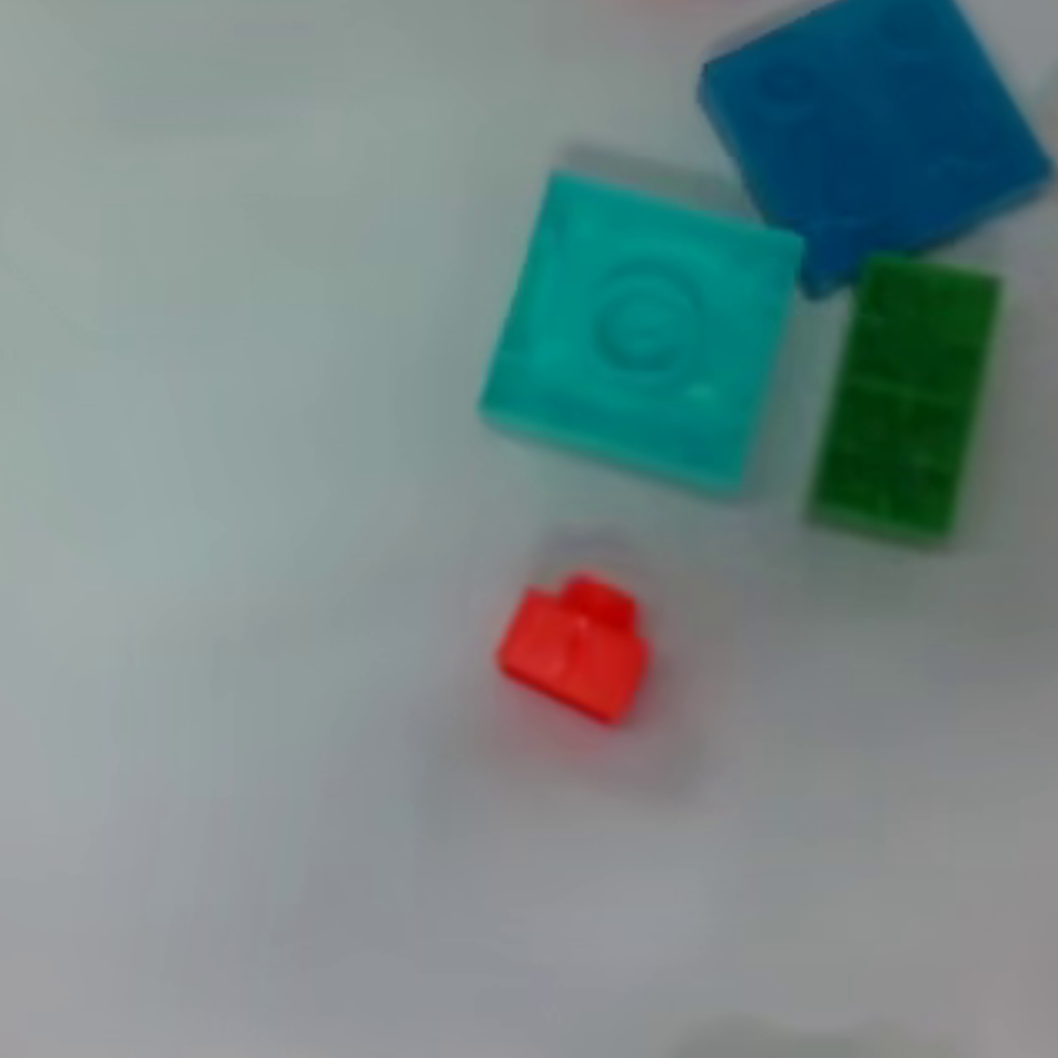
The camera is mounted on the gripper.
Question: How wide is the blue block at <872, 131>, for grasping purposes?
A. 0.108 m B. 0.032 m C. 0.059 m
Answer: B

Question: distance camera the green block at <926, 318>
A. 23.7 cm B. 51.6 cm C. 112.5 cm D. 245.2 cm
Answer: A

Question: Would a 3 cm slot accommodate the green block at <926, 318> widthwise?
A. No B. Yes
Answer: B

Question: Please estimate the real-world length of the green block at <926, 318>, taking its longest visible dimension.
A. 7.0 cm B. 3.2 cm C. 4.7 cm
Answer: B

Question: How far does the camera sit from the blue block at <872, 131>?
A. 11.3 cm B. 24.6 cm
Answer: B

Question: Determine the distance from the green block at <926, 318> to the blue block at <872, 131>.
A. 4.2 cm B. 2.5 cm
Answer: B

